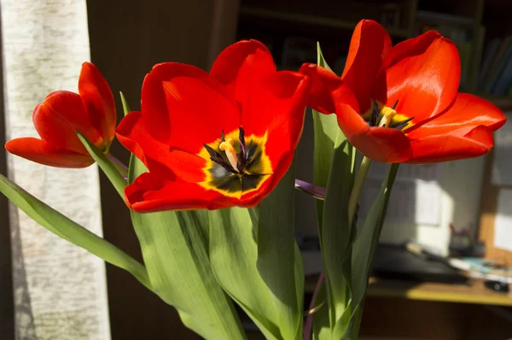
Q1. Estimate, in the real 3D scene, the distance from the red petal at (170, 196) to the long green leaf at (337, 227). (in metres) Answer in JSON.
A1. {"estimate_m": 0.124}

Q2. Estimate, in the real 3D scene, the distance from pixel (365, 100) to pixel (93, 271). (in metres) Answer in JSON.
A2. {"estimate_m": 0.369}

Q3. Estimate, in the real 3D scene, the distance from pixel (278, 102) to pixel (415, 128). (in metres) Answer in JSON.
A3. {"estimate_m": 0.096}

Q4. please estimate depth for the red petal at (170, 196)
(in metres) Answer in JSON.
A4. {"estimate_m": 0.408}

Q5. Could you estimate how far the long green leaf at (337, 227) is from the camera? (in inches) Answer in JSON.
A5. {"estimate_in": 17.9}

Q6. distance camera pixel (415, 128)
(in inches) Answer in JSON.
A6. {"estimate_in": 17.2}

